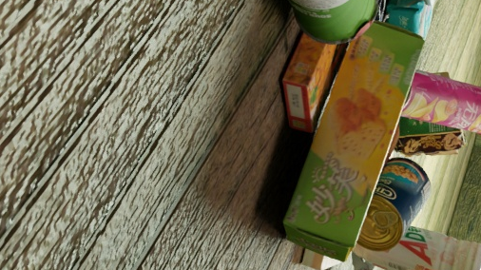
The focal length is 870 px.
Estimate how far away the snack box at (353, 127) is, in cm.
85.2
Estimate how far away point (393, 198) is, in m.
1.021
